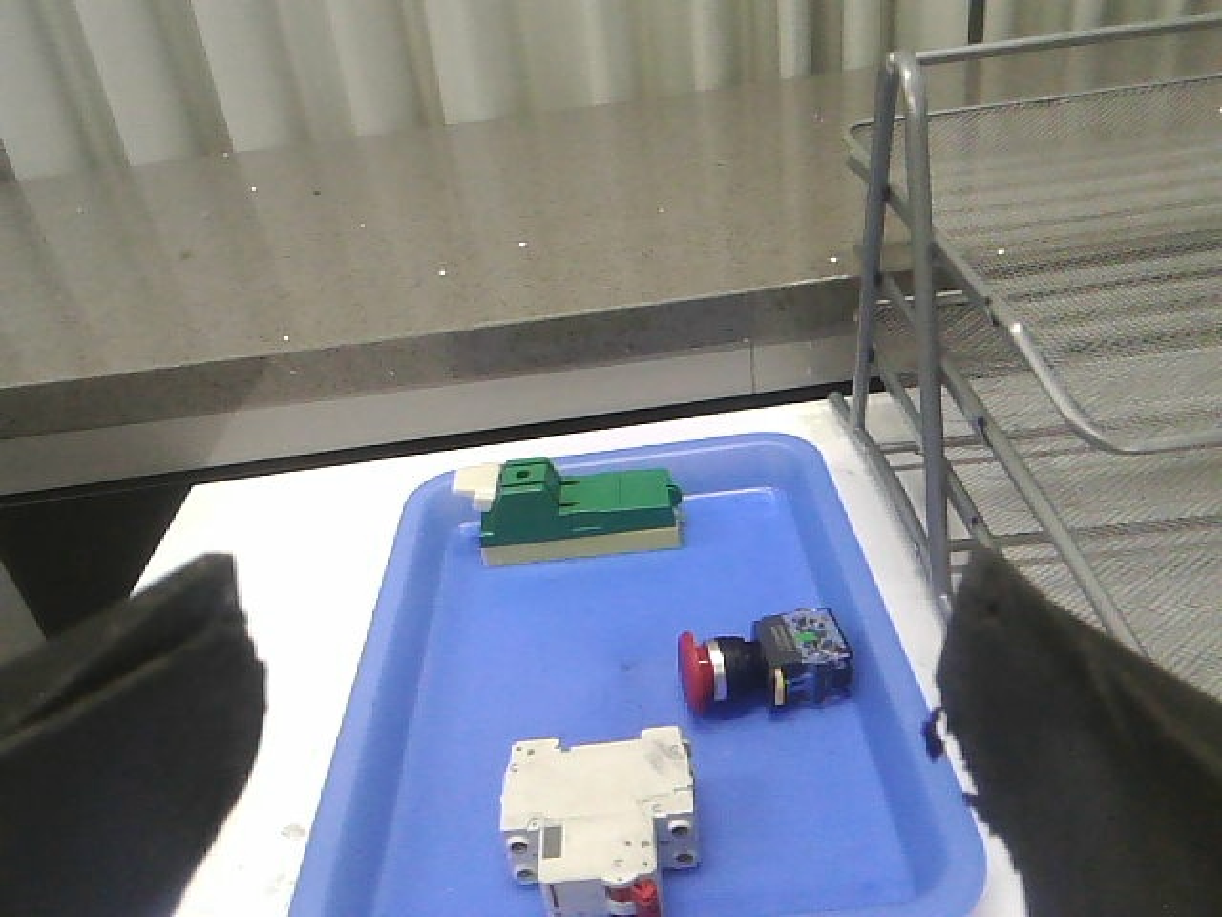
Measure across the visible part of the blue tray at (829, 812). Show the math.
True span ≈ 25.7 cm
Edge pixels: (358, 676), (911, 676)
Span in pixels = 911 - 358 = 553 px
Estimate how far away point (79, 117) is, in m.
1.19
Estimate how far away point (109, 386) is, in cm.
64.9
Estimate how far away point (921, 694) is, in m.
0.40
